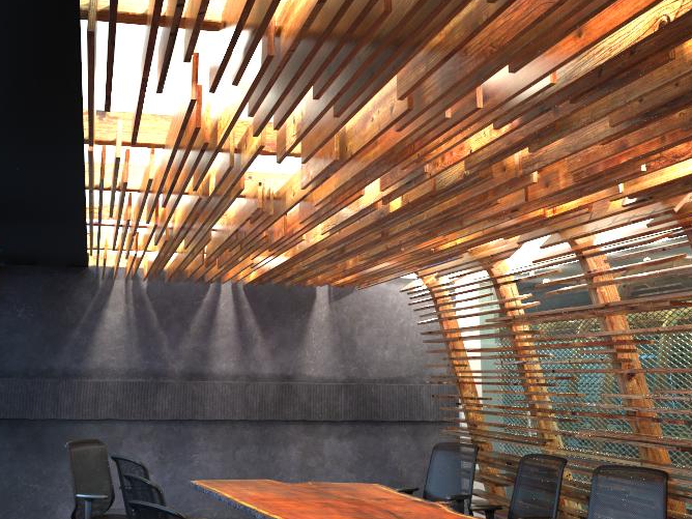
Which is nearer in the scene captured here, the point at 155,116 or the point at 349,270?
the point at 155,116

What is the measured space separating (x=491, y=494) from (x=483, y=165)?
604 centimetres

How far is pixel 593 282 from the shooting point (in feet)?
23.8

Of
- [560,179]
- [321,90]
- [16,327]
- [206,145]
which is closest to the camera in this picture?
[321,90]

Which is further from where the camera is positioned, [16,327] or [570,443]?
[16,327]

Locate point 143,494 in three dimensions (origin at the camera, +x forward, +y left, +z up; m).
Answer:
(5.61, 1.22, -1.40)

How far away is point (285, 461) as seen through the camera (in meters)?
11.4

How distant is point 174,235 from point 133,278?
3.51m

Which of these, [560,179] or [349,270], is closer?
[560,179]

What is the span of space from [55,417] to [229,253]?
11.7ft

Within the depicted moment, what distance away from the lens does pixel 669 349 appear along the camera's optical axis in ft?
27.2

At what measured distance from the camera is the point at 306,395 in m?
11.6

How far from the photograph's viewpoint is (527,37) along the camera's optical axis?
3.05 metres

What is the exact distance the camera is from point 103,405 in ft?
35.7

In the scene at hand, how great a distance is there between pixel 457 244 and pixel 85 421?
5.40m

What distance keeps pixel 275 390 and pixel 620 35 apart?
29.0ft

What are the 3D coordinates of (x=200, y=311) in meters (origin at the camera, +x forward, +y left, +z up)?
(11.35, 1.81, -0.63)

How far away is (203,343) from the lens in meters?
11.3

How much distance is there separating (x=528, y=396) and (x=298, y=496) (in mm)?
2352

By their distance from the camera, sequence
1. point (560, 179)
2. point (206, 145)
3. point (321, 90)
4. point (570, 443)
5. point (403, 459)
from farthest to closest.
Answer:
1. point (403, 459)
2. point (570, 443)
3. point (560, 179)
4. point (206, 145)
5. point (321, 90)

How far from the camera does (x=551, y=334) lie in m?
10.3

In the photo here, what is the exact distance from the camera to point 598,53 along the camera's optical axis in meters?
3.26

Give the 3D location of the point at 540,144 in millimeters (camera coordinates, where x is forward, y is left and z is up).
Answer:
(4445, -942, 562)
